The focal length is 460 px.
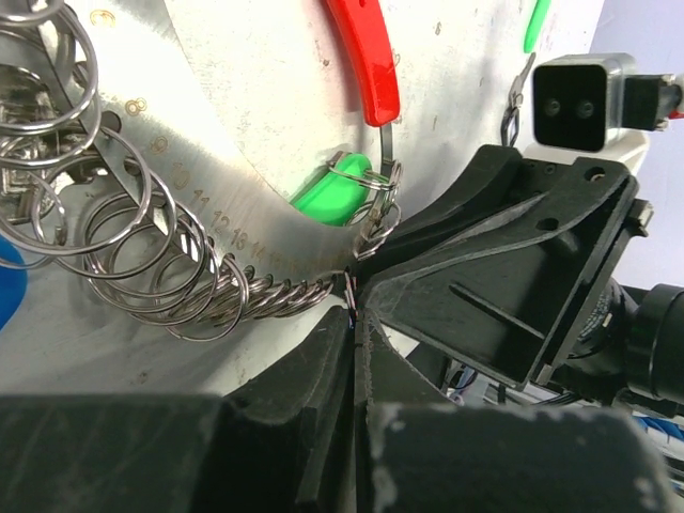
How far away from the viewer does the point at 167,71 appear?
96 millimetres

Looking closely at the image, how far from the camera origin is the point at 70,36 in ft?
0.253

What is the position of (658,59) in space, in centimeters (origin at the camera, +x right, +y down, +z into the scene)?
(40.4, -25.2, 56.3)

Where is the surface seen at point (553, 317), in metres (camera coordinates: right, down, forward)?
(0.083, 0.024, 0.176)

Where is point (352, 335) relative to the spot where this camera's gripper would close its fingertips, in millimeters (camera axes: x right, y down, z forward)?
(-1, 3, -20)

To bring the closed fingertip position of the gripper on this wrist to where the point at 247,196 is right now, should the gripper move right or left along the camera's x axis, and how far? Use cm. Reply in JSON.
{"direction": "left", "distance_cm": 2.9}

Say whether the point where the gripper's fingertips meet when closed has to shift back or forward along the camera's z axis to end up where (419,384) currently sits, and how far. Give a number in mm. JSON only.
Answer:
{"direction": "back", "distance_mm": 67}

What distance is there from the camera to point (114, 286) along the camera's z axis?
0.324 ft

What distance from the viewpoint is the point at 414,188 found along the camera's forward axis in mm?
228

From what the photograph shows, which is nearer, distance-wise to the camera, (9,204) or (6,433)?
(6,433)

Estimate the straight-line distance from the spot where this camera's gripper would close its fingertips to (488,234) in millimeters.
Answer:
63

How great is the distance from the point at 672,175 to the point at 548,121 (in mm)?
487

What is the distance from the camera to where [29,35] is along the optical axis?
7.3 cm

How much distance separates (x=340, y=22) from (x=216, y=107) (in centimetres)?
4.7

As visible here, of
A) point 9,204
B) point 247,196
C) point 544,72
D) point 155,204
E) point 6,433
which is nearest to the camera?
point 6,433

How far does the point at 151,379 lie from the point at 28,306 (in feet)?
0.132

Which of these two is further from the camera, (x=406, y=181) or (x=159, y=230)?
(x=406, y=181)

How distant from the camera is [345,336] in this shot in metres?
0.121

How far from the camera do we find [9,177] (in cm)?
7.7

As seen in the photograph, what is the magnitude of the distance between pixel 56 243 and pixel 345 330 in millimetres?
68

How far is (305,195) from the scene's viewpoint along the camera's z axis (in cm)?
14.6

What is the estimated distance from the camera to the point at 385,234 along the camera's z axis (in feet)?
0.534

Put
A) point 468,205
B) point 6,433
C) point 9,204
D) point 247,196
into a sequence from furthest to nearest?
point 468,205 > point 247,196 > point 9,204 > point 6,433

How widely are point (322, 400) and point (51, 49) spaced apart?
0.072m

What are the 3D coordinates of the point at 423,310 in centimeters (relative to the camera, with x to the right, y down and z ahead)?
(3.0, 2.0, 16.9)

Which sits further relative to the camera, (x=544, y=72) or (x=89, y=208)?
(x=544, y=72)

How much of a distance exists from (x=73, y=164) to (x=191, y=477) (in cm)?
7.0
